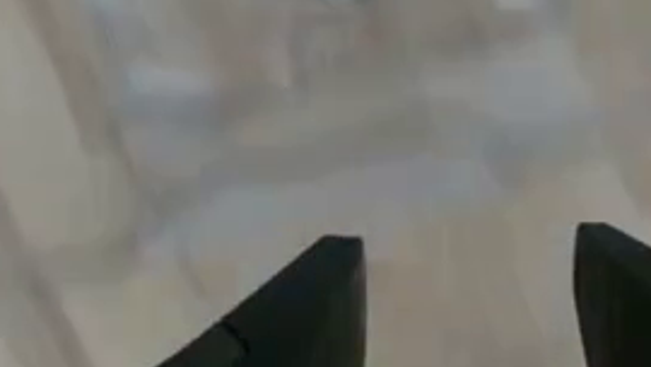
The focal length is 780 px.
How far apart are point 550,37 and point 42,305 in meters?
0.189

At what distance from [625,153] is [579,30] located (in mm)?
42

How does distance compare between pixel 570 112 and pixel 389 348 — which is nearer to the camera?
pixel 570 112

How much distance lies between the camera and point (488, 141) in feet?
0.789

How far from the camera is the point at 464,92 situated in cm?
23.7

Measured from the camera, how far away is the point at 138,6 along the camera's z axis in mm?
242

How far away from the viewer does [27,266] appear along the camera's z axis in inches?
10.69

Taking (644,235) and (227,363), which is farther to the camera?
(644,235)

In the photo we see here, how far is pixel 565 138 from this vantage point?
0.778 ft

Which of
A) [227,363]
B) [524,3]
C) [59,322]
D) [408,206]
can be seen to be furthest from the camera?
[59,322]

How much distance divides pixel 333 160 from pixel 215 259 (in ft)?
0.171

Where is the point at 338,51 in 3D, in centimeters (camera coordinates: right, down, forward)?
(0.5, -4.1, 23.8)

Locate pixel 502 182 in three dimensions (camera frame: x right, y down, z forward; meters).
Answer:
(0.057, -0.001, 0.244)

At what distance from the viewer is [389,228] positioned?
253mm

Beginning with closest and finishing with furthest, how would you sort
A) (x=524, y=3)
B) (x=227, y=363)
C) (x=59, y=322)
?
(x=227, y=363)
(x=524, y=3)
(x=59, y=322)

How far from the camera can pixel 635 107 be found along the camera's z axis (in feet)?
0.761

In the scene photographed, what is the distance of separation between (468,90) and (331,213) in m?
0.059

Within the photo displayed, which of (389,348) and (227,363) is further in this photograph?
(389,348)

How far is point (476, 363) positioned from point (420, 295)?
3.1cm

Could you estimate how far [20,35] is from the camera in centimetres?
24.9

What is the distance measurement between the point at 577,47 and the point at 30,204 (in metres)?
0.183

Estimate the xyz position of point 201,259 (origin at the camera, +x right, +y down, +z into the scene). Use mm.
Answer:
(-40, 24, 263)

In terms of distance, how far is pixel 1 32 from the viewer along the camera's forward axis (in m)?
0.250
